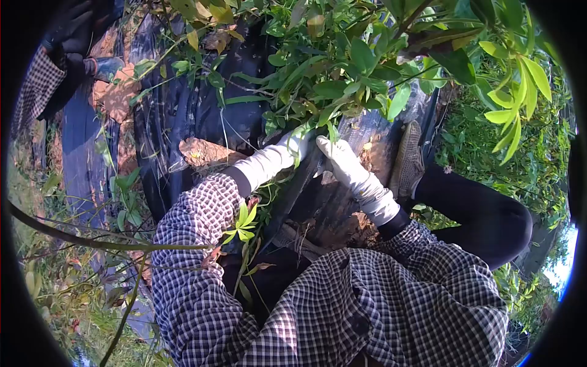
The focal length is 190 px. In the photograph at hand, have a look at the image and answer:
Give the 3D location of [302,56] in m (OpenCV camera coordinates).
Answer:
(0.009, -0.166, 0.210)

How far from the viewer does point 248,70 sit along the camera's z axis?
34.8cm

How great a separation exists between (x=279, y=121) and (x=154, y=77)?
46.8 cm

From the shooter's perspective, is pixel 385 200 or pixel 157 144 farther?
pixel 157 144

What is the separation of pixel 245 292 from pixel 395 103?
0.30m

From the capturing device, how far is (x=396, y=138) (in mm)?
479

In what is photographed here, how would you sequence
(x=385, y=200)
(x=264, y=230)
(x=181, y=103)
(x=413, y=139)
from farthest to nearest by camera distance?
(x=264, y=230) → (x=413, y=139) → (x=181, y=103) → (x=385, y=200)

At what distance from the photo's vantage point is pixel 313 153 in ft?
1.22

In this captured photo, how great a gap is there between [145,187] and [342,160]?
0.54 metres

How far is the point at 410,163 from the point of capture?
46.0 cm

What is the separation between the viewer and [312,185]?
1.623 feet

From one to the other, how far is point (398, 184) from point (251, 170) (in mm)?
431

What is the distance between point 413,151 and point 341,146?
0.26 metres

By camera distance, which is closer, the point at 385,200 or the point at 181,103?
the point at 385,200

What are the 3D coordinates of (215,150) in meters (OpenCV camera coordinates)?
(-0.184, -0.071, 0.404)

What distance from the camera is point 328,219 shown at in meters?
0.52

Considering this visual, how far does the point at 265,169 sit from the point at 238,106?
16.0 cm

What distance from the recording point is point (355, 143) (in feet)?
1.50

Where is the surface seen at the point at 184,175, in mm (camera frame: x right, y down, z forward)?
(-313, -18, 465)

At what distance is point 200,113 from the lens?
0.42m

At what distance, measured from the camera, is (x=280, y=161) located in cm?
35.1

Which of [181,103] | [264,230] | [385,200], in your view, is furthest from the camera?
[264,230]

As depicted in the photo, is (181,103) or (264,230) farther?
(264,230)
